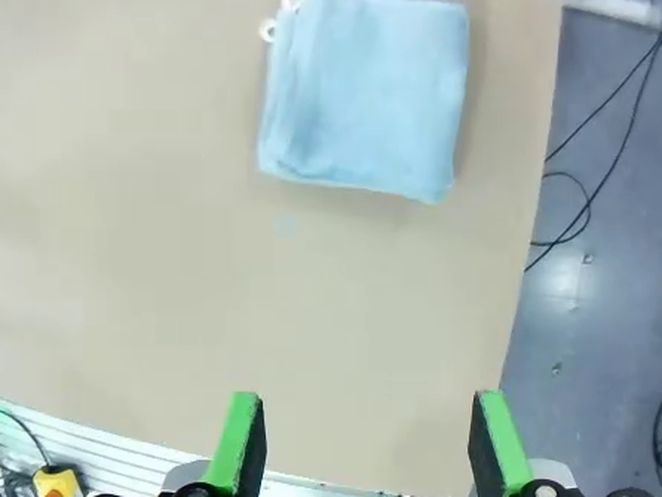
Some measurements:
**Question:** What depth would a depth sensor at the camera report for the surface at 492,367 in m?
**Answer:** 0.559 meters

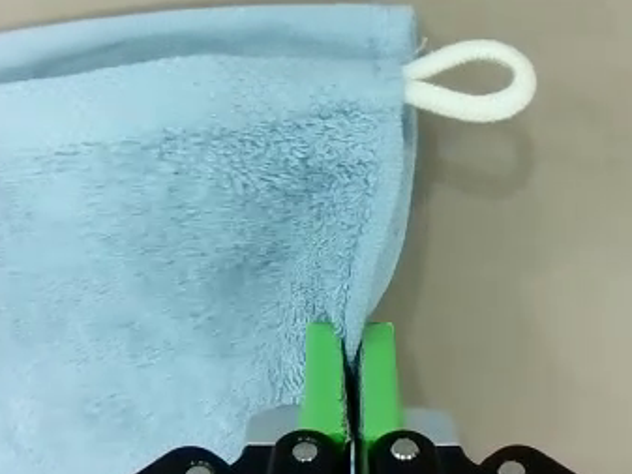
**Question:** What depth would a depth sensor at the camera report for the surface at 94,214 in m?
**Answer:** 0.158 meters

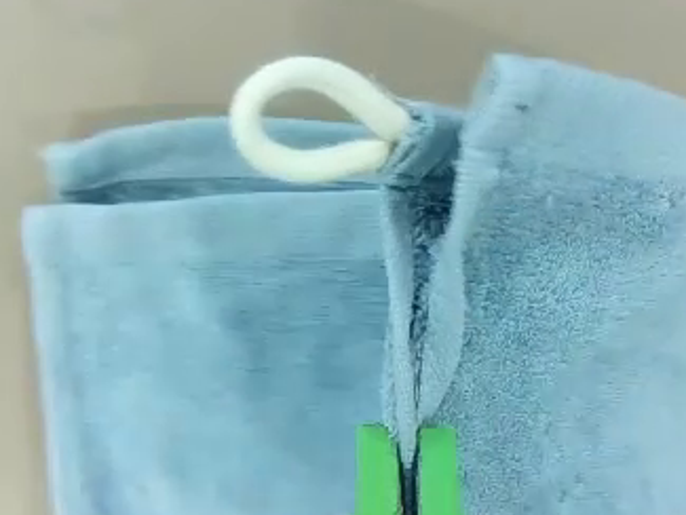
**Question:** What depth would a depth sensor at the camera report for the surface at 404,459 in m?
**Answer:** 0.134 meters

